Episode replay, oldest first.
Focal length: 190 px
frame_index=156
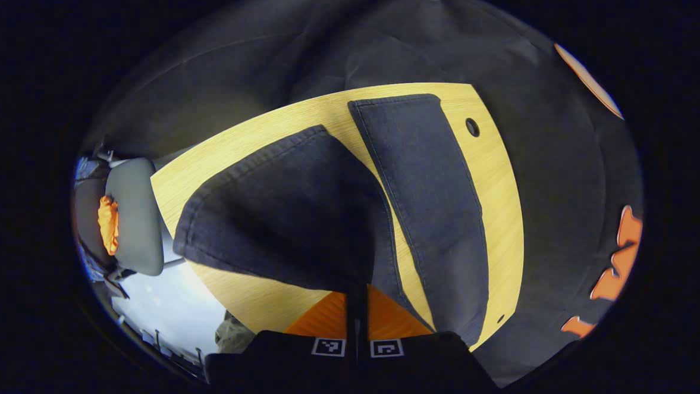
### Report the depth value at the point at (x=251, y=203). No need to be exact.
23 cm.

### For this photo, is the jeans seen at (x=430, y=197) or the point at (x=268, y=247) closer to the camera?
The point at (x=268, y=247).

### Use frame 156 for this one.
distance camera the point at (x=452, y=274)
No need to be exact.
34 cm.

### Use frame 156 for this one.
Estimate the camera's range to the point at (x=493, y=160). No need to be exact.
42 cm.

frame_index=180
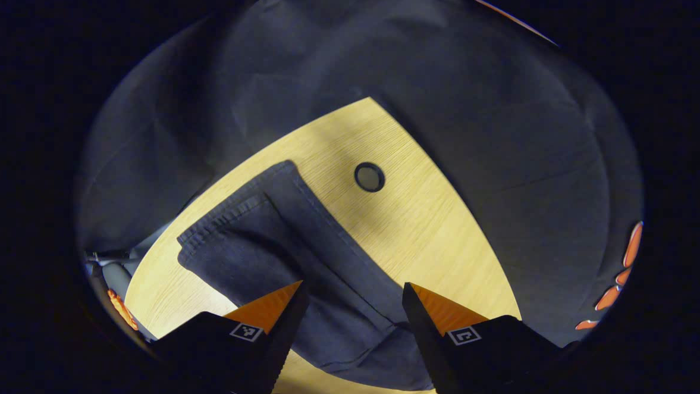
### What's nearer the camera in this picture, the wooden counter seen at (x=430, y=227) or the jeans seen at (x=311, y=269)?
The jeans.

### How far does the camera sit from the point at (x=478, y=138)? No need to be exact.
26 cm.

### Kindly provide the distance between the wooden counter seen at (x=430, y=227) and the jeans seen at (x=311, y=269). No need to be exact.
24 cm.

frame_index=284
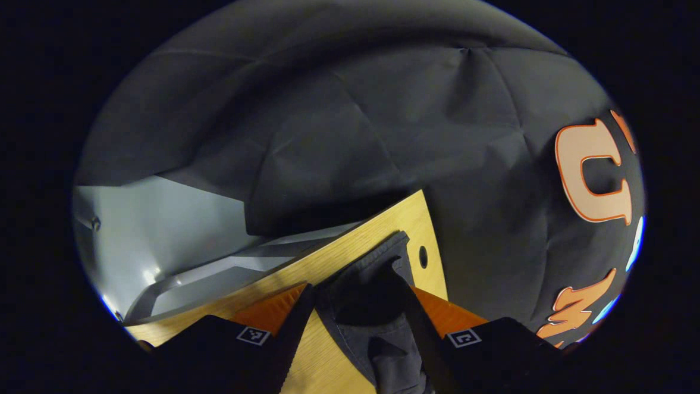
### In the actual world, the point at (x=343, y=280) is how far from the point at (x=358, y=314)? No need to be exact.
4 cm.

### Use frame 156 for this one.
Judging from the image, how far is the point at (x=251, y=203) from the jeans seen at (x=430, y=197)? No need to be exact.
29 cm.

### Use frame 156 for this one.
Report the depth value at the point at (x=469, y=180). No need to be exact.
37 cm.

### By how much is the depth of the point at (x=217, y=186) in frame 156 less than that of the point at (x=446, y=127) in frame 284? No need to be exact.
22 cm.

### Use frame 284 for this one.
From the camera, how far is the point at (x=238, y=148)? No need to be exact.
54 cm.

